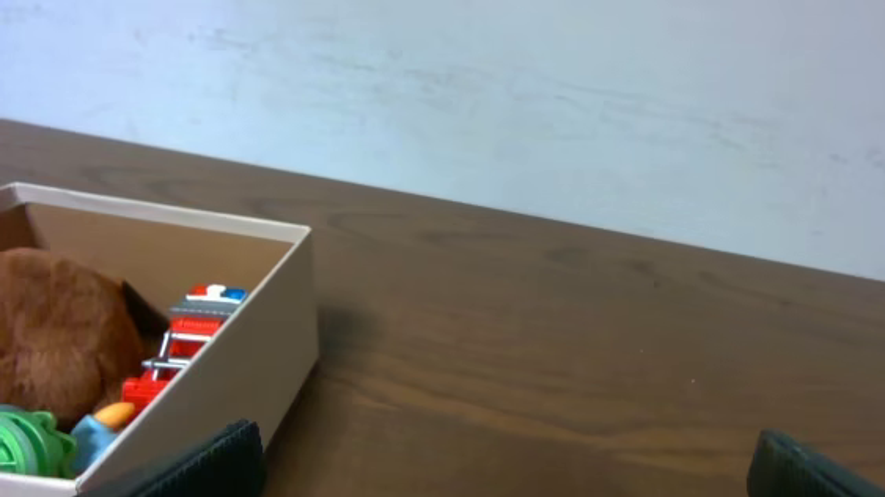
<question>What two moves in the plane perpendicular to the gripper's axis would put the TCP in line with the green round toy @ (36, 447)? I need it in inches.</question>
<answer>left 6.8in, down 2.5in</answer>
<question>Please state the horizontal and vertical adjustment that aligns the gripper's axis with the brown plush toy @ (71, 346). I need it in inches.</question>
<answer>left 8.4in, down 2.5in</answer>
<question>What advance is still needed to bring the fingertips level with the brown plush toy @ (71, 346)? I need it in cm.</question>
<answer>about 14.1cm</answer>
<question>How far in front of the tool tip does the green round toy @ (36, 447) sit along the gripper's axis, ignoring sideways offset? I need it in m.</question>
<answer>about 0.073m</answer>
